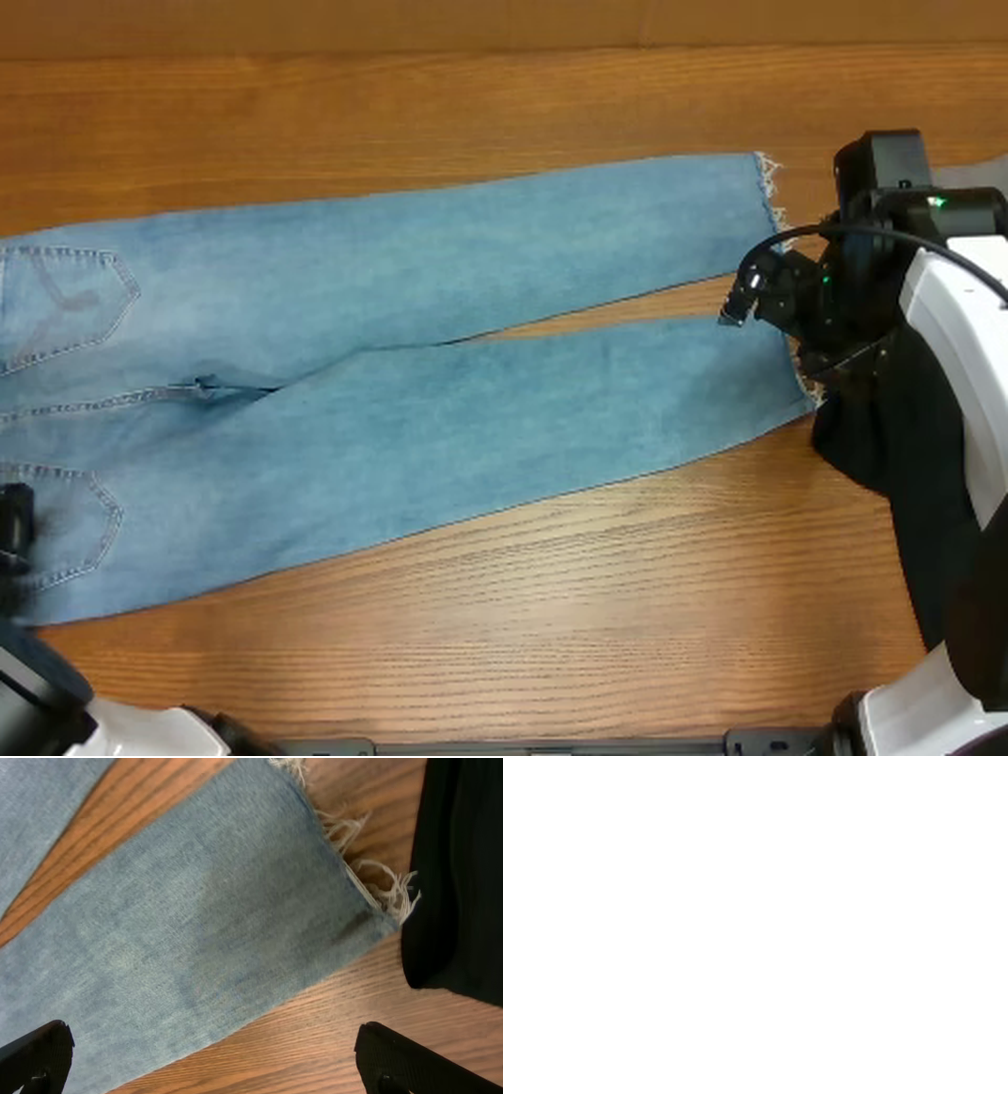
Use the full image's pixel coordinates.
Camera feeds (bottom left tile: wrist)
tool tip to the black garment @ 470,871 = 14.7 centimeters
